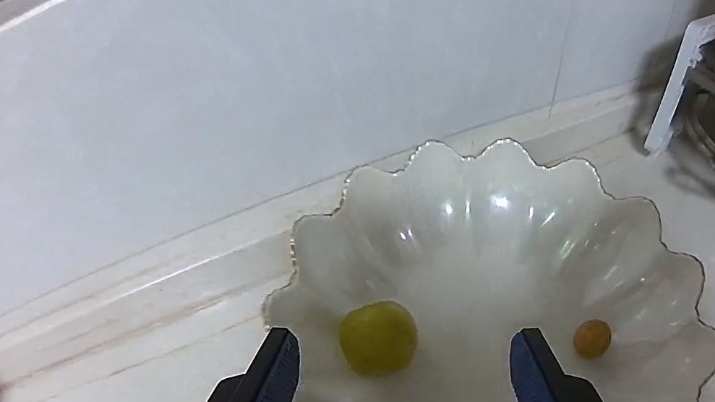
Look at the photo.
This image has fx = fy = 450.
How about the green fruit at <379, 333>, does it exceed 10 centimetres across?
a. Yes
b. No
b
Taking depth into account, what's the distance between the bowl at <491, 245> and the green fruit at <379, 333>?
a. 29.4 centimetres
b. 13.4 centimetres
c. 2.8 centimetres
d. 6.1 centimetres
b
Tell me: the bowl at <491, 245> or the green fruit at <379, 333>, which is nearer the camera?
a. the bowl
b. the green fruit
b
